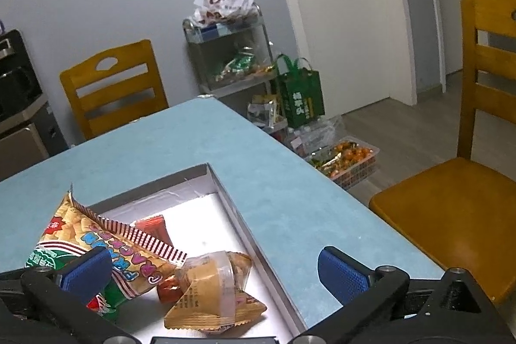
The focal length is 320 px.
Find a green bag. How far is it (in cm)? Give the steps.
Location: (299, 87)
Edge pixels: (282, 54), (313, 119)
Span in pixels = √((313 − 282)² + (119 − 54)²) = 72 px
Physical span ≈ 38.7 cm
Distance from the camera = focal length × physical span ÷ span in pixels = 320 × 38.7 ÷ 72 = 172.0 cm
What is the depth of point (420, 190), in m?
0.69
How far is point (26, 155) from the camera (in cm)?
111.9
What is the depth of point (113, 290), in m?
0.20
